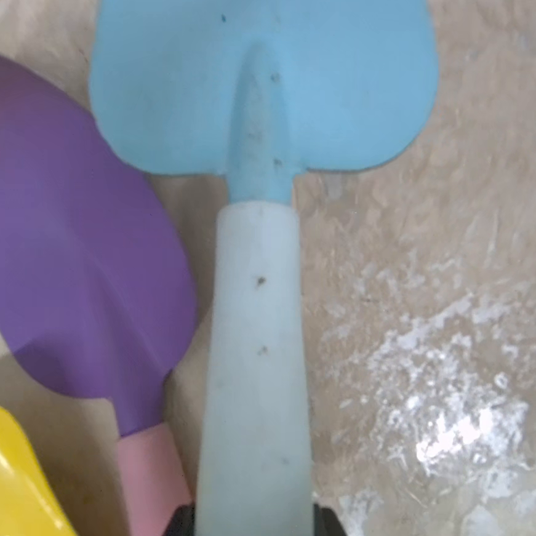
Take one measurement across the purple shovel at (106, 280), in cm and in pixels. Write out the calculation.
True span: about 6.8 cm
Edges: (4, 337), (179, 241)
Span in pixels = sqrt((179 - 4)^2 + (337 - 241)^2) = 200 px
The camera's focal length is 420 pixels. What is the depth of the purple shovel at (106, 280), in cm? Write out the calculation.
Distance = focal length * true span / span in pixels = 420 * 6.8 / 200 = 14.3 cm
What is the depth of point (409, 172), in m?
0.13
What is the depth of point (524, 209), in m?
0.13
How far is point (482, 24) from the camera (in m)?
0.13
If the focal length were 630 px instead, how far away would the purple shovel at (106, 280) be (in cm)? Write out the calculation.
Distance = focal length * true span / span in pixels = 630 * 6.8 / 200 = 21.4 cm
